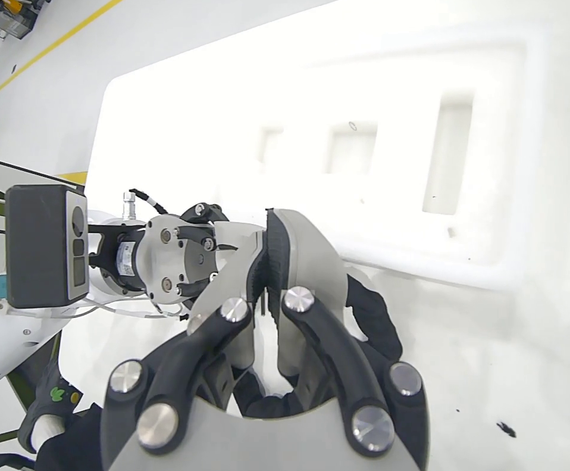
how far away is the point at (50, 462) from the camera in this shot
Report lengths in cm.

47.7 cm

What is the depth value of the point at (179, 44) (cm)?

152.1 cm

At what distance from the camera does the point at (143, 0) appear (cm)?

182.0 cm

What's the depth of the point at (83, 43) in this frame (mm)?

2238 mm

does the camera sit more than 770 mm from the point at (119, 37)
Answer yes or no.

Yes

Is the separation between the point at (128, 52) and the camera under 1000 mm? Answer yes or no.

No

